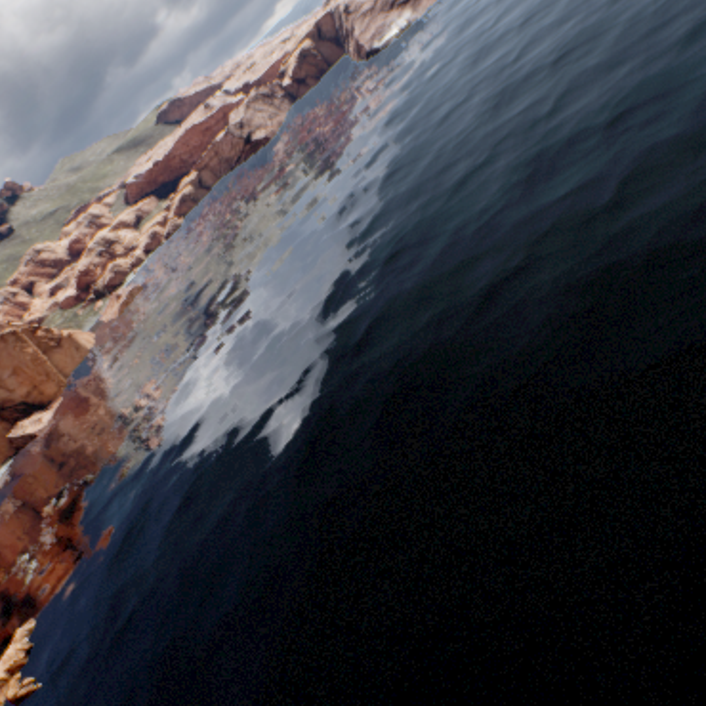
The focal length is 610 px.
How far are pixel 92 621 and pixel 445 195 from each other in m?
47.7

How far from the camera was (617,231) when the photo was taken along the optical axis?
130 ft

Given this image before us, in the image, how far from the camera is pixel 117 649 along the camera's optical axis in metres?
39.2

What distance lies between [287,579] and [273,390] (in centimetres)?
2099

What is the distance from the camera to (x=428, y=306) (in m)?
47.0

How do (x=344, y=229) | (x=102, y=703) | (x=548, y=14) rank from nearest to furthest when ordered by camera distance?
(x=102, y=703) < (x=344, y=229) < (x=548, y=14)

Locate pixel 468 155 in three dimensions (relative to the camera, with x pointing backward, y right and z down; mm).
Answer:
(-62985, 10971, -19000)

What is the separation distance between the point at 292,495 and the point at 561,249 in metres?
24.0

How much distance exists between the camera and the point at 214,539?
137 ft

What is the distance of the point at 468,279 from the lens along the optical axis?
46258 millimetres

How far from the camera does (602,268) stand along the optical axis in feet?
124

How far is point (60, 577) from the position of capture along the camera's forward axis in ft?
171

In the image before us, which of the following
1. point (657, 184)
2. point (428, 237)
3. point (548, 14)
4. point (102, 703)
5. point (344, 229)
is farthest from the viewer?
point (548, 14)

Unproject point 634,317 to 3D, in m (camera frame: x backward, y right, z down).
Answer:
(-33.42, 14.53, -1.65)

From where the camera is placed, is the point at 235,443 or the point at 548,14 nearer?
the point at 235,443

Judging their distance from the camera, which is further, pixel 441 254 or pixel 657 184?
pixel 441 254

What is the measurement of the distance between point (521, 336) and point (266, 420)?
21.9 m

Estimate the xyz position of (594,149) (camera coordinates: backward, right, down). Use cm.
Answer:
(-4865, 1771, -1484)

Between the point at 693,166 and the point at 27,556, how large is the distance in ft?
218

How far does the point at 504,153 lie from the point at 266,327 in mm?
27879

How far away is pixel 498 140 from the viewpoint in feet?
200

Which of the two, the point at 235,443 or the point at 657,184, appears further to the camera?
the point at 235,443

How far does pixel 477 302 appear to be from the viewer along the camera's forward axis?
43.3 metres
